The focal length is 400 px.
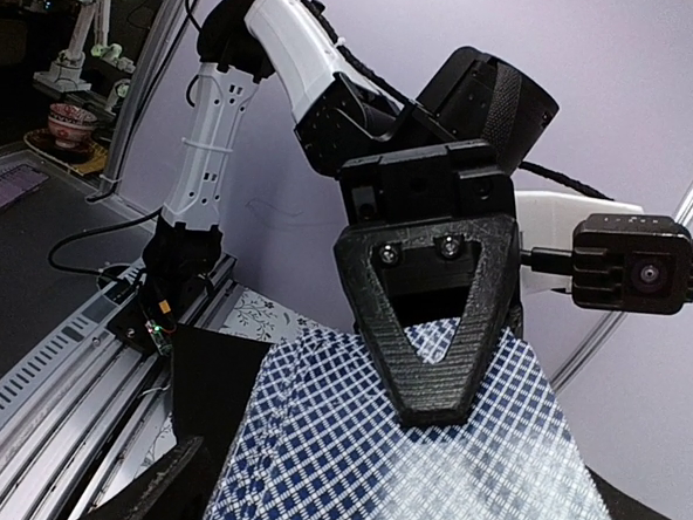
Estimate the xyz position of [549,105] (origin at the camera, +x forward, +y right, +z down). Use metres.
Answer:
(0.186, 0.110, -0.083)

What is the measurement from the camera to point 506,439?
68 millimetres

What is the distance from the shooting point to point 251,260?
0.731 metres

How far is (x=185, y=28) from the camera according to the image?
57.3 centimetres

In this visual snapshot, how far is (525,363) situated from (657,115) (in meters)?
0.759

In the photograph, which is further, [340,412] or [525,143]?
[525,143]

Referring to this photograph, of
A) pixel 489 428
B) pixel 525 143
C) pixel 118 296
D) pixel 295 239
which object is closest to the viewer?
pixel 489 428

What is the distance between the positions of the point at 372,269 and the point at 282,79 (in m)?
0.236

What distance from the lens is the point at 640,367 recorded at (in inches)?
23.33

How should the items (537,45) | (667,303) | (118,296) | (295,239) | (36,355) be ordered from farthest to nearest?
(295,239)
(537,45)
(118,296)
(36,355)
(667,303)

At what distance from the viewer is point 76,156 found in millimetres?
697

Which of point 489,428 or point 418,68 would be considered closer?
point 489,428

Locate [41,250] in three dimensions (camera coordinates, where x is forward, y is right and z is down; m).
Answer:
(0.472, -0.452, -0.013)

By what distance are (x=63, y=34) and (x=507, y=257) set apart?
3.960 m

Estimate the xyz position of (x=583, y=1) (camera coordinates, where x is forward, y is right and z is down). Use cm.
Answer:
(48.9, 39.6, -43.4)

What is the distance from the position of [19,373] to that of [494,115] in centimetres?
48.6

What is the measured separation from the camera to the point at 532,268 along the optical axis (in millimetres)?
154

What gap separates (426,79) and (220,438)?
579mm

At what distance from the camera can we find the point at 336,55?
28.4 centimetres

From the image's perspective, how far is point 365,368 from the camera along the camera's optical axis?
0.323 feet

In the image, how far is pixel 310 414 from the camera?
0.083 m

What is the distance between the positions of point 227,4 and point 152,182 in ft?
1.424

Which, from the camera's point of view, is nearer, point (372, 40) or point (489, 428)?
point (489, 428)
